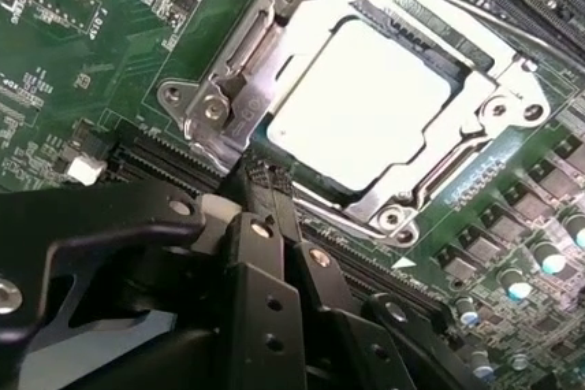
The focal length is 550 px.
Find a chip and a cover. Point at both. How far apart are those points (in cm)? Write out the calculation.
Chip: at (366, 101), depth ≈ 15.6 cm
Cover: at (242, 62), depth ≈ 15.4 cm
Offset in the image plane ≈ 3.7 cm
Depth offset = 15.6 − 15.4 = 0.2 cm
Total distance = √(offset in the image plane² + depth offset²) = √(3.7² + 0.2²) = 3.7 cm
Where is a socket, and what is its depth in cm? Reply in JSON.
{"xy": [522, 117], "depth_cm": 16.1}
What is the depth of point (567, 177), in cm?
16.7
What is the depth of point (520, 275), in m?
0.192
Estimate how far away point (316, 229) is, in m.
0.192
